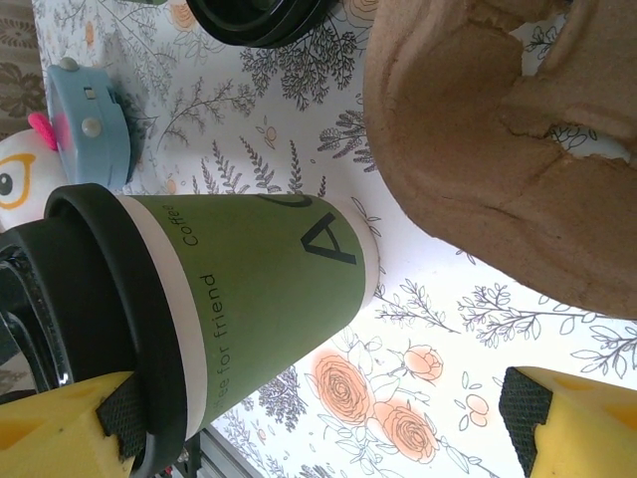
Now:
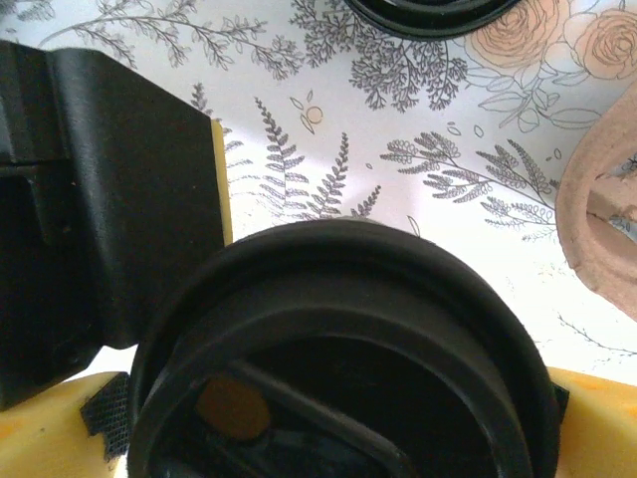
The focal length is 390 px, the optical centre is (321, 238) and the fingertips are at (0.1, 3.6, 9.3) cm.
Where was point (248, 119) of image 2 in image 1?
[240, 153]
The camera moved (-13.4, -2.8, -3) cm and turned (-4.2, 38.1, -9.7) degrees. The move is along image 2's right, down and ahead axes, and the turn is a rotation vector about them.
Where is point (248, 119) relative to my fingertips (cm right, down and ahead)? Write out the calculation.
In image 1: (240, 153)
Lens distortion: small
Without the rotation = (240, 153) rotated by (4.2, -38.1, 9.7) degrees = (-114, 21)
Disparity in x = -114 - 248 = -362 px
Pixels from centre = -114 - 321 = -435 px
Depth = (focal length · move right - pixels from centre · move ahead) / disparity = (390 · (-13.4) - (-435) · (-3)) / (-362) = (-5226 - 1305) / (-362) = -6531 / (-362) = 18.0 cm
Right of the camera = (x - centre x) · depth / focal length = (248 - 321) · 18.0 / 390 = -3.4 cm
Down from the camera = (y - centre y) · depth / focal length = (119 - 238) · 18.0 / 390 = -5.5 cm
From the fingertips = (right, down, depth) - fingertips = (-3.4, -5.5, 18.0) - (0.1, 3.6, 9.3) = (-3.5, -9.1, 8.7) cm
If I closed now, would that point be between the fingertips? no
